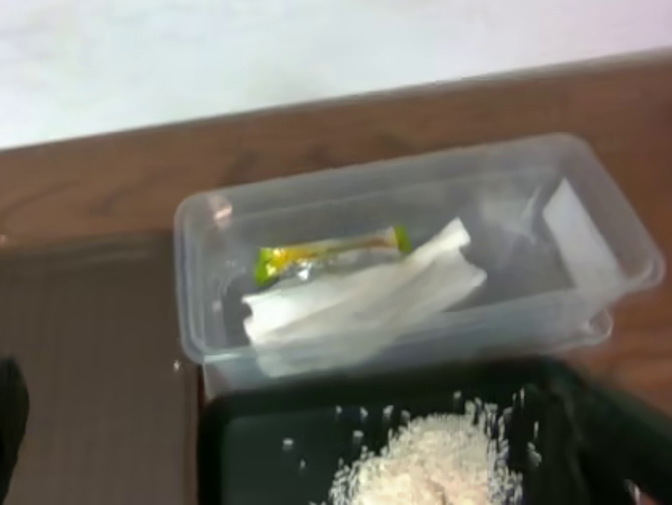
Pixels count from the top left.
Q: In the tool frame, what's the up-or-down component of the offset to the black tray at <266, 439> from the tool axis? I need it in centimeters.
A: 24.4 down
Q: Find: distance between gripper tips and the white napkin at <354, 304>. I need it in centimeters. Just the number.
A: 34.5
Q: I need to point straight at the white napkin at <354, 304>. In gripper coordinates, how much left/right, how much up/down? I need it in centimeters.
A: 6.2 right, 17.7 down
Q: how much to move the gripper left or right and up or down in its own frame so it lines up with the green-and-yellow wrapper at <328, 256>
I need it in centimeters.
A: 4.2 right, 14.7 down
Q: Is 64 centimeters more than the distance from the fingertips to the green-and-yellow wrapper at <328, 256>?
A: yes
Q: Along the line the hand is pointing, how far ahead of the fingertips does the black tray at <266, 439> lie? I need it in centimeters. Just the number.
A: 21.2
